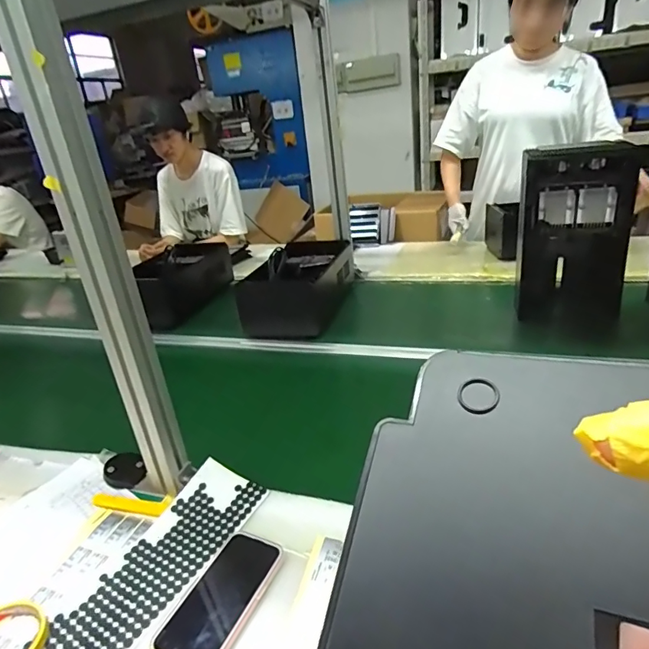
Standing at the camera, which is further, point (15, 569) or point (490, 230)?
point (490, 230)

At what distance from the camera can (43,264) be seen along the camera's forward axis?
2.097 m

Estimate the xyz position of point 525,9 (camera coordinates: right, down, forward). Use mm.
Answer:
(573, -899, 1343)

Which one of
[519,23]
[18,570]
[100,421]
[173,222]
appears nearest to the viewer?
[18,570]

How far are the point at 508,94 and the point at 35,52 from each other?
1432 millimetres

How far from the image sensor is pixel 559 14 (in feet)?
4.373

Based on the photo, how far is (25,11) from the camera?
415 mm

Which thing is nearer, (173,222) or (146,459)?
(146,459)

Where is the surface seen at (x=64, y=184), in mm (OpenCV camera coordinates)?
(-262, -141, 474)

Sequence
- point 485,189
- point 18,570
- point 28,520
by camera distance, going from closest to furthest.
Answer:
point 18,570 → point 28,520 → point 485,189

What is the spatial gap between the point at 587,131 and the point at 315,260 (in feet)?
3.214

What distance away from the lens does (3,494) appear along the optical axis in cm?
69.4

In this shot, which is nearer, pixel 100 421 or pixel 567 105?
pixel 567 105

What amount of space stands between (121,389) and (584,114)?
60.81 inches

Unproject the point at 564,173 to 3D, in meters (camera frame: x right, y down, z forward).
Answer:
(0.476, -0.300, 0.932)

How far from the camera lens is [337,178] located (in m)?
1.319

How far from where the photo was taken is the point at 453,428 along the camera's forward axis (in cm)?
14.1

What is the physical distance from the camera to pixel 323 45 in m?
1.156

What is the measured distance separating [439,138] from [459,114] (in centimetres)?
9.6

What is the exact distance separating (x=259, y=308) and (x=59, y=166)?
2.211ft

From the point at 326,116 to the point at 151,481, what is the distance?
97.7cm

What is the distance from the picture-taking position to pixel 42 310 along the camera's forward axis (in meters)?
2.206

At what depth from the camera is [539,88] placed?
4.748 feet
